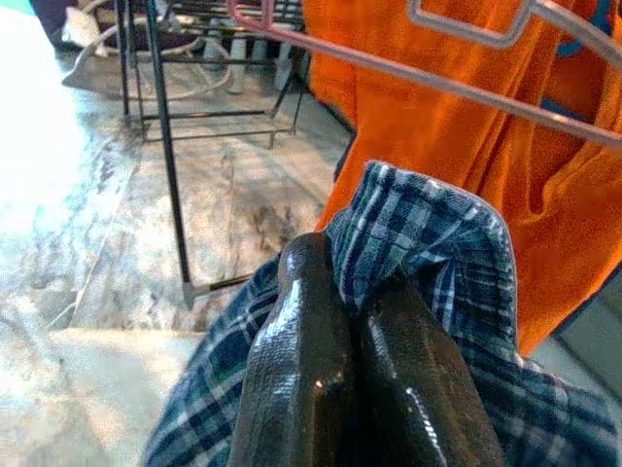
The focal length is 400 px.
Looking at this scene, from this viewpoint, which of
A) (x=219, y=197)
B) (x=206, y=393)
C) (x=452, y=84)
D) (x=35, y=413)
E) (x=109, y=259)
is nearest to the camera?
(x=206, y=393)

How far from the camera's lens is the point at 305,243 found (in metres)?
0.085

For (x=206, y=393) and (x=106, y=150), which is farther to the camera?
(x=106, y=150)

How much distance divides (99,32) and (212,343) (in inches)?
66.86

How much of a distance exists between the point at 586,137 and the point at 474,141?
95 millimetres

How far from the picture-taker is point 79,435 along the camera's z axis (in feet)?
2.177

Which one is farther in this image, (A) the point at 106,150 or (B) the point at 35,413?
(A) the point at 106,150

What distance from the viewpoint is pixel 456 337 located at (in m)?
0.091

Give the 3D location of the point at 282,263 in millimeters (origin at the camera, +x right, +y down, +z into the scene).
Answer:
(-7, 6, 87)

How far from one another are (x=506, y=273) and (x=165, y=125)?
2.433ft

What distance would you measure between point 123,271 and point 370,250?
953 millimetres

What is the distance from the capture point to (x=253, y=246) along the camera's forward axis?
1054mm

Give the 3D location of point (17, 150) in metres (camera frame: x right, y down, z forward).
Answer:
(-0.842, -0.237, 1.115)

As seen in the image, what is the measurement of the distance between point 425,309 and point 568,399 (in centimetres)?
4.4

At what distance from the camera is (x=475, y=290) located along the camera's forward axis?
0.085 meters

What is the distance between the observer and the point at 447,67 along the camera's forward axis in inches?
13.78

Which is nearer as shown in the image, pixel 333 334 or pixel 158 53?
pixel 333 334

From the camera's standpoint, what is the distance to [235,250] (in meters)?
1.030

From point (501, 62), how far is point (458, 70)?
3.5 centimetres

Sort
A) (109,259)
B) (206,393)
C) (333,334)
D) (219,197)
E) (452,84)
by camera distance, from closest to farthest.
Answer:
(333,334) < (206,393) < (452,84) < (109,259) < (219,197)

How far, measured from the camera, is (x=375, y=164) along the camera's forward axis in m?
0.071

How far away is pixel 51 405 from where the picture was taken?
0.687 metres

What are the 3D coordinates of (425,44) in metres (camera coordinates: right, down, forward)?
(0.097, -0.167, 0.346)
